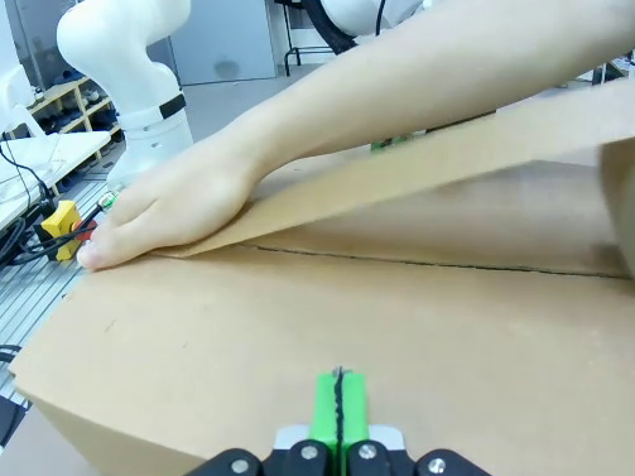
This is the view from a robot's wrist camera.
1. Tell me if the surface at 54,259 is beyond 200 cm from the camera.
No.
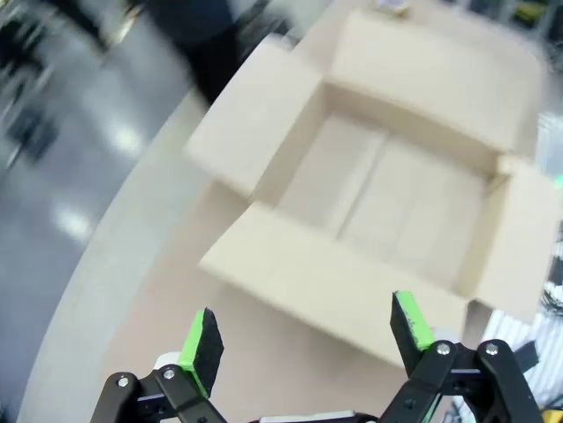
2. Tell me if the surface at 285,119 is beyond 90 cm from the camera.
No.
